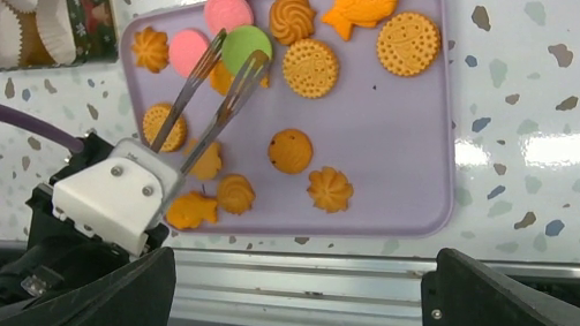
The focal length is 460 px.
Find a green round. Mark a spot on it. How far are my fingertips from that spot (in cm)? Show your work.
Where the fingertips would meet: pixel (304, 259), depth ~ 14.9 cm
Green round: pixel (247, 39), depth ~ 37.9 cm
Forward = object depth - fingertip depth = 37.9 - 14.9 = 23.0 cm
Right of the fingertips ~ -5.0 cm
Down from the fingertips ~ -15.7 cm
Straight-line distance = sqrt(forward**2 + right**2 + down**2) = sqrt(23.0**2 + (-5.0)**2 + (-15.7)**2) = 28.3 cm
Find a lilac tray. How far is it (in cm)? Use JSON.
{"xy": [381, 128], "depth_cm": 38.3}
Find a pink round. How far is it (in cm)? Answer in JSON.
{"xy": [226, 8], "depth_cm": 38.1}
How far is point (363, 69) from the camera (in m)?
0.372
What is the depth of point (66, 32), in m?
0.451
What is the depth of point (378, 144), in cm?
38.9
